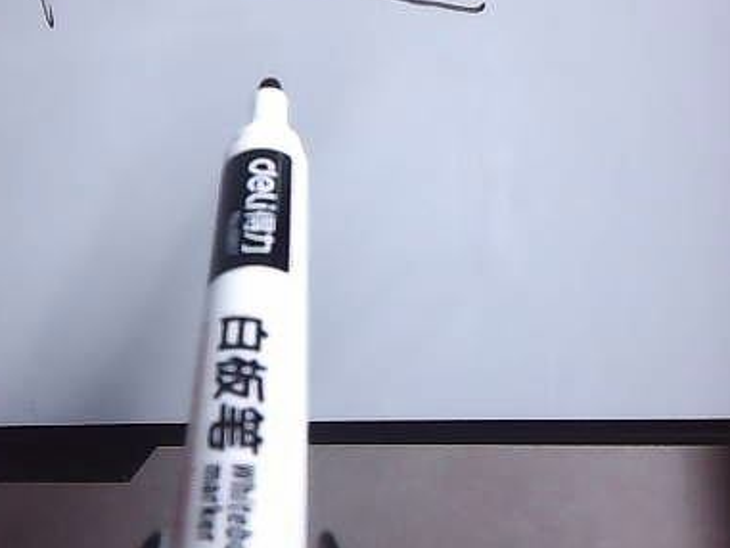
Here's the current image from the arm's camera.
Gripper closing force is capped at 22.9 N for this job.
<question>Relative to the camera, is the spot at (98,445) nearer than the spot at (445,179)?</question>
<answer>no</answer>
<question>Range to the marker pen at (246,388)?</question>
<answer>Its depth is about 10.5 centimetres.</answer>
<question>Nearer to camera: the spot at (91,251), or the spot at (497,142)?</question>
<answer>the spot at (497,142)</answer>
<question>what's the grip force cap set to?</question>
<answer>The grip force cap is 22.9 N.</answer>
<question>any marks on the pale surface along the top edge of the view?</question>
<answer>Yes, there are a couple of dark pen strokes, partly cut off by the top edge.</answer>
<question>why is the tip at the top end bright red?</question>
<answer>The tip isn't red, it's black.</answer>
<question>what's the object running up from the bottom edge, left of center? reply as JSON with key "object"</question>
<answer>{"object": "whiteboard marker"}</answer>
